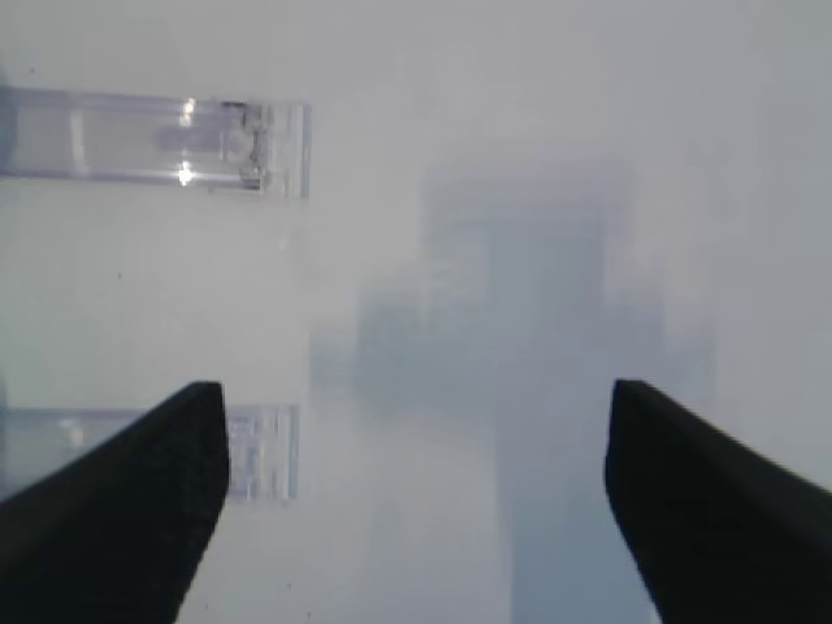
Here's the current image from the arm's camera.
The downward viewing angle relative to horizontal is 83 degrees.
